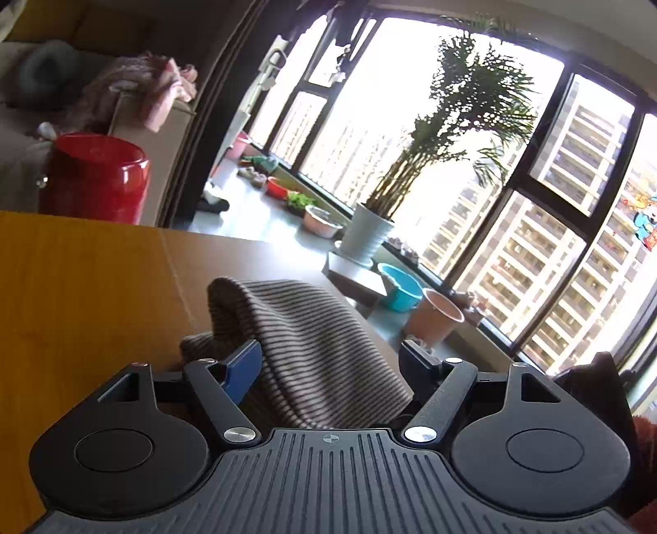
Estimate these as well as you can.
<question>So how far away from us is the red stool seen at 97,177 in this picture?</question>
<answer>40.9 cm</answer>
<question>Which of these two is further from the camera: the point at 515,246, the wooden table seen at 82,288?</question>
<answer>The point at 515,246</answer>
<question>Given the point at 524,141 and the point at 89,346, return the one closer to the camera.</question>
<answer>The point at 89,346</answer>
<question>Is the point at 304,307 at a shallower depth than the point at 460,201? Return a boolean.</question>
<answer>True</answer>
